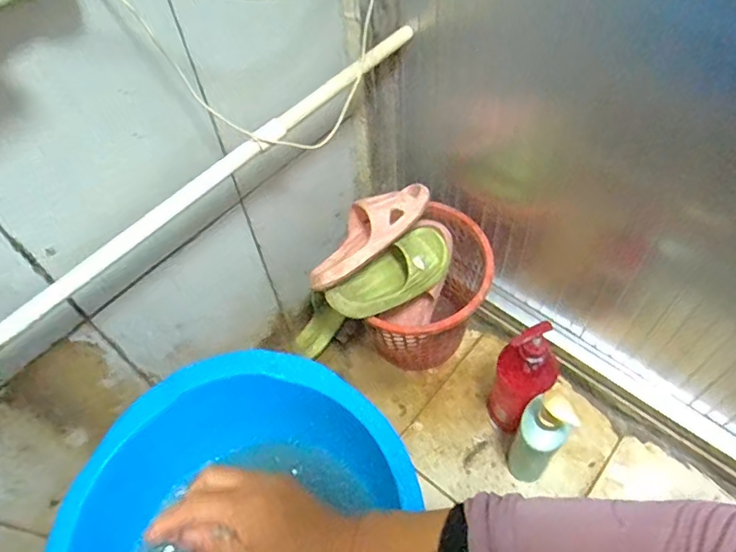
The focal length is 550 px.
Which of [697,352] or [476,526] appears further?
[697,352]

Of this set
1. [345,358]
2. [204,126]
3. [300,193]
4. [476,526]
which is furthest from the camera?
[345,358]

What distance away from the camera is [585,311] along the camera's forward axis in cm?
93.3

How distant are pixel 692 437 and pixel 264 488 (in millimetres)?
787

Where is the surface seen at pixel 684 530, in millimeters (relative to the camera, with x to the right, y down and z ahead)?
(161, 130, 271)

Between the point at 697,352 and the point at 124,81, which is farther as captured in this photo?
the point at 697,352

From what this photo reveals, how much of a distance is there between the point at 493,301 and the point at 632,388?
280mm

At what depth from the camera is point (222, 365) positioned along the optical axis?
1.945 ft

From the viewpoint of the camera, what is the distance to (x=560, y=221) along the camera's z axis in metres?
0.88

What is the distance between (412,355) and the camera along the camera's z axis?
94.6cm

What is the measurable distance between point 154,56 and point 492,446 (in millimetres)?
769

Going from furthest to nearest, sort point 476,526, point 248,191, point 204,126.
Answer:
point 248,191
point 204,126
point 476,526

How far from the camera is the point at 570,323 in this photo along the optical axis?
0.95 m

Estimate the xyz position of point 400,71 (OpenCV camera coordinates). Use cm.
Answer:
(5.0, -30.9, 82.2)

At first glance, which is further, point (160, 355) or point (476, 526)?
point (160, 355)

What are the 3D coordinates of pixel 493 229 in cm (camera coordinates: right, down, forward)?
(22.0, -8.1, 94.6)

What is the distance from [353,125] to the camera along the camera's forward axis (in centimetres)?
89.7

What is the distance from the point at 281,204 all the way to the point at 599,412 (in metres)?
0.65

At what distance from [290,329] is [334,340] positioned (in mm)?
107

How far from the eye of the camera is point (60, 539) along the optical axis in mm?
498

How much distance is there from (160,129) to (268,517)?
17.66 inches

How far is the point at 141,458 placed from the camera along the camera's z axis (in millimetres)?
588

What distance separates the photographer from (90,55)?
1.723 ft
